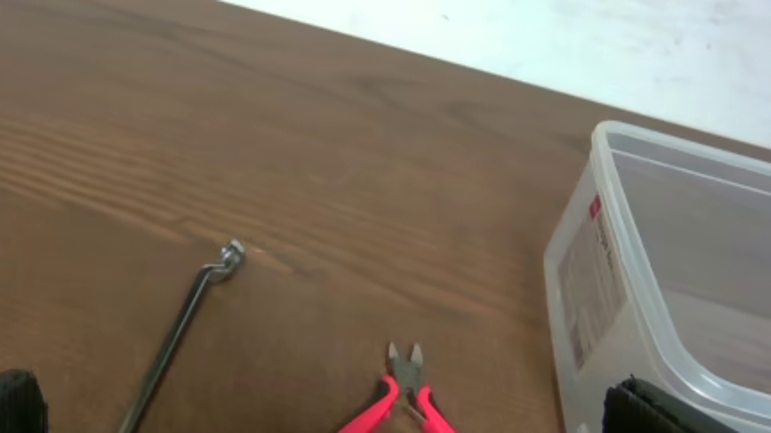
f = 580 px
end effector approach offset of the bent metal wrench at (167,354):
0.144 metres
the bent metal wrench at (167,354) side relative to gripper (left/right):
Left
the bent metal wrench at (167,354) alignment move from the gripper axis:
Left: 0.075 metres and down: 0.113 metres
